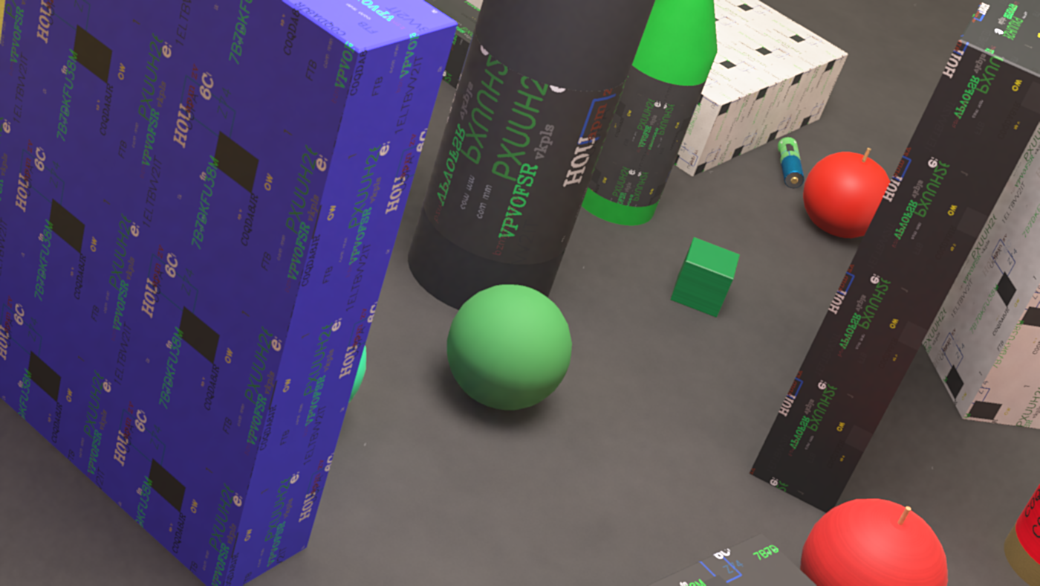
[request] How wide must the gripper open to fit around the ball near column 509, row 347?
Options: 12.2 centimetres | 6.5 centimetres
[reply] 6.5 centimetres
[request] For the log: distance between the battery near column 790, row 163 and the block near column 705, row 277?
Options: 21.4 centimetres | 10.1 centimetres | 2.2 centimetres | 4.7 centimetres
[reply] 21.4 centimetres
[request] Teleop here, how wide is the block near column 705, row 277 so I can set the jaws?
Options: 2.0 centimetres | 4.9 centimetres | 3.2 centimetres
[reply] 3.2 centimetres
